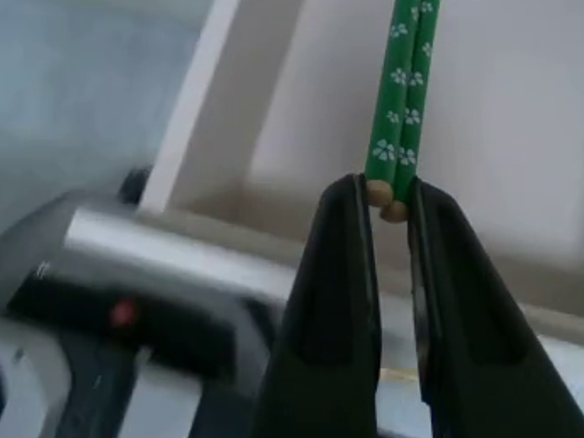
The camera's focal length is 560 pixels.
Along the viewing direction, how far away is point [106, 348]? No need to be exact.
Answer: 50 cm
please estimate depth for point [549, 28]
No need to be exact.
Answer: 50 cm
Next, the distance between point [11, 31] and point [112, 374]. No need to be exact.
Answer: 81 cm
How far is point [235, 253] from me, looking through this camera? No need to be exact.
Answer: 34 cm
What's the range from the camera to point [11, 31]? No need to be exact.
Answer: 104 cm
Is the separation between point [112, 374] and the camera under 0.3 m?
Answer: no
